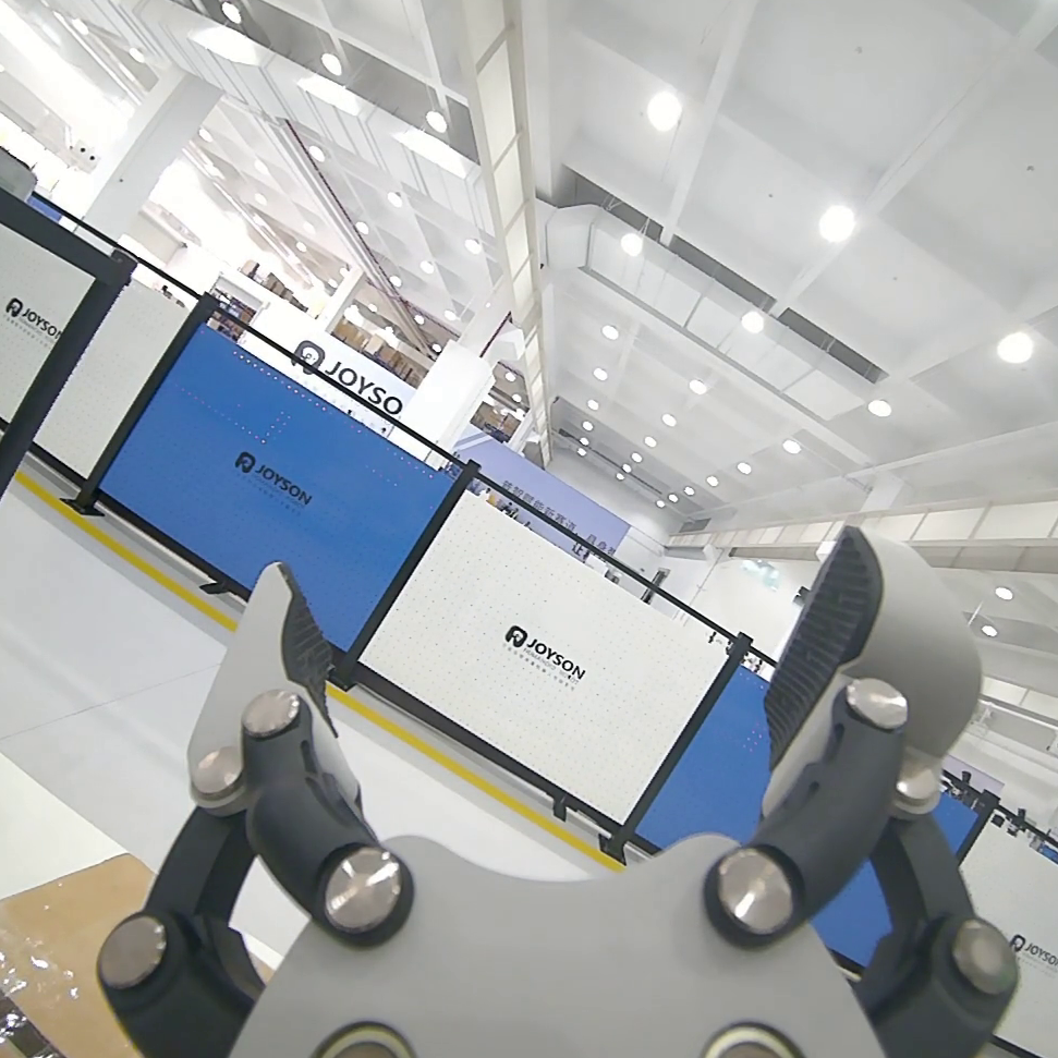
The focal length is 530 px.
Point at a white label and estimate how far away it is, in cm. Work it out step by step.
Location: (519, 642)
Opposite edges: (413, 574), (677, 736)
Apparent span = √((677 - 413)² + (736 - 574)²) = 310 px
Real span ≈ 135.3 cm
Depth = focal length · real span / apparent span = 530 · 135.3 / 310 = 231.3 cm
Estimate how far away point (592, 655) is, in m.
2.328
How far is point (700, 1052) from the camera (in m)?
0.047
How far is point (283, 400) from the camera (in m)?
2.296
